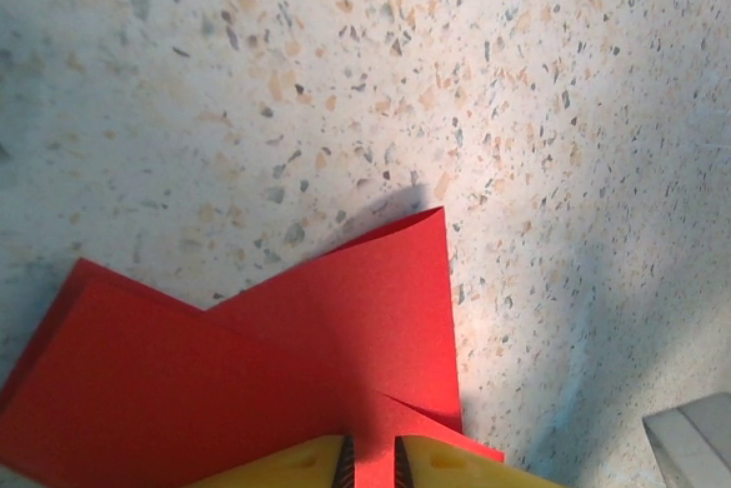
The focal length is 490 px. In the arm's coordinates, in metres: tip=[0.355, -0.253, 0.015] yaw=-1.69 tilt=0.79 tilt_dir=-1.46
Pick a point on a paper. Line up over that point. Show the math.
Paper: pixel (280, 357)
Going straight down, the gripper lands at: (365, 453)
Offset right in the image ≈ -0.017 m
Offset up in the image ≈ 0.027 m
Image right, in the arm's axes = (cos(yaw), sin(yaw)) = (cos(-1.69), sin(-1.69)) = (-0.119, -0.993)
Image up, in the arm's axes = (-sin(yaw), cos(yaw)) = (0.993, -0.119)
Move = offset right × image right + offset up × image up = -0.017 × (-0.119, -0.993) + 0.027 × (0.993, -0.119) = (0.029, 0.014) m
Target = tip + move = (0.355, -0.253) + (0.029, 0.014) = (0.384, -0.239) m
Distance to move = √(0.029² + 0.014²) = 0.032 m
Already lined up (within 0.02 m)? 0.032 ≥ 0.02, so no
